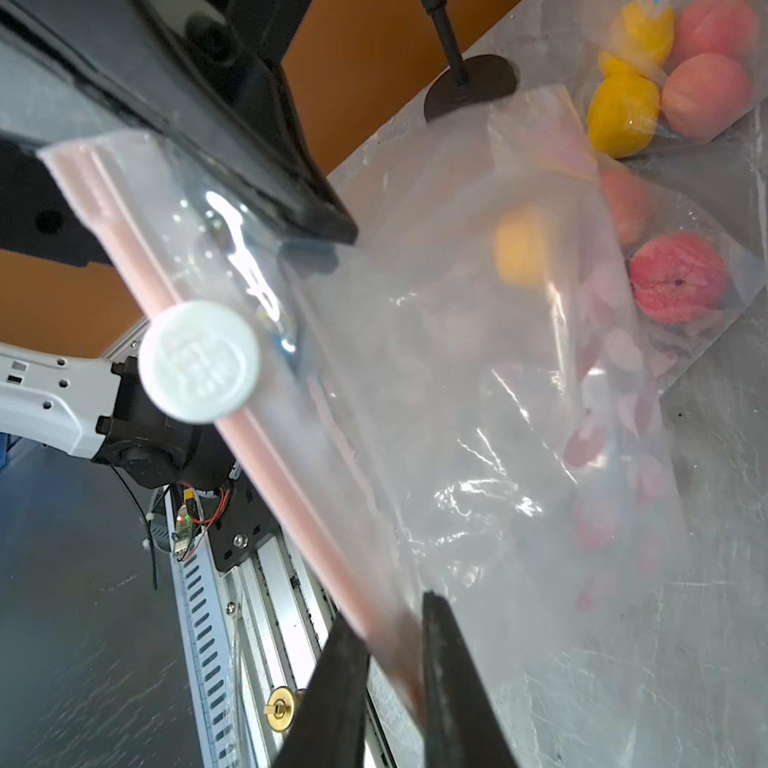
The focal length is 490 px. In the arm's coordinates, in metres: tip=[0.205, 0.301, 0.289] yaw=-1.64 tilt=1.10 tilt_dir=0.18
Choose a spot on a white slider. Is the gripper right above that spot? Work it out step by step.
White slider: pixel (201, 362)
Spot straight below the gripper: (396, 624)
Error right in the picture ≈ 0.001 m
Error up in the picture ≈ 0.022 m
Picture right, in the arm's axes = (cos(yaw), sin(yaw)) = (cos(-1.64), sin(-1.64)) = (-0.069, -0.998)
Picture up, in the arm's axes = (-sin(yaw), cos(yaw)) = (0.998, -0.069)
Move = error right · picture right + error up · picture up = 0.001 · (-0.069, -0.998) + 0.022 · (0.998, -0.069) = (0.022, -0.003) m
Goal = tip + move = (0.205, 0.301) + (0.022, -0.003) = (0.227, 0.298) m
Distance to move = √(0.022² + (-0.003)²) = 0.022 m
Lined up (within 0.02 m)? 0.022 ≥ 0.02, so no
